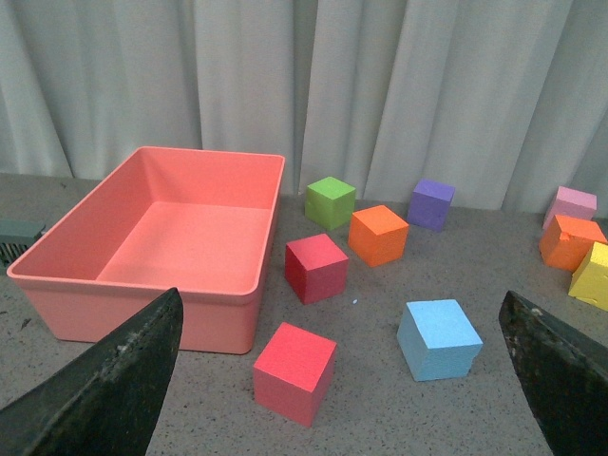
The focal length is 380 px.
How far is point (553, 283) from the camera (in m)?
0.559
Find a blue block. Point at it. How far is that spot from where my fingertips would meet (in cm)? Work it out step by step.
Where the fingertips would meet: at (341, 302), depth ≈ 10.2 cm
Blue block: at (440, 342), depth ≈ 37.7 cm
Ahead = object depth − fingertip depth = 37.7 − 10.2 = 27.5 cm
Right of the fingertips ≈ 12.7 cm
Down from the fingertips ≈ 9.0 cm
Distance = √(ahead² + right² + down²) = √(27.5² + 12.7² + 9.0²) = 31.6 cm
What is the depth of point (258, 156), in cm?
62.9
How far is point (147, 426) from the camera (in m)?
0.083
